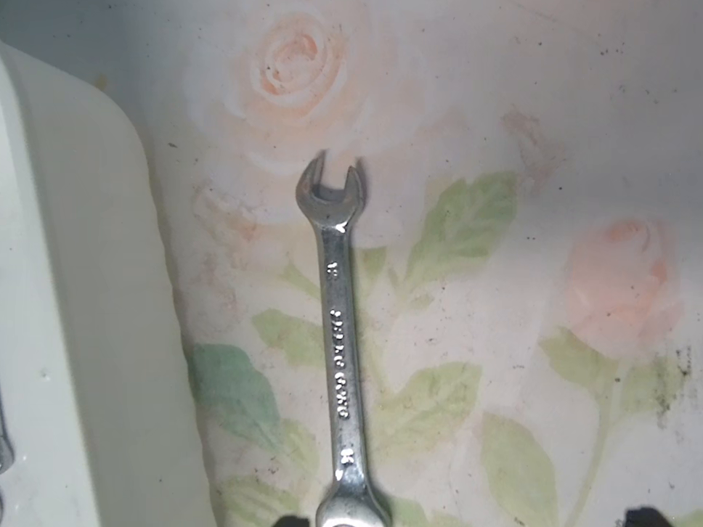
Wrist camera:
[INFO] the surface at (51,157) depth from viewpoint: 17.4 cm.
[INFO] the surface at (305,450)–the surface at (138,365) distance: 7.0 cm.
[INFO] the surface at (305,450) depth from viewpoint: 21.2 cm.
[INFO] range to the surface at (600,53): 16.4 cm.
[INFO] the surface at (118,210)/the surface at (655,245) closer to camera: The surface at (655,245).
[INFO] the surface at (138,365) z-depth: 19.3 cm.
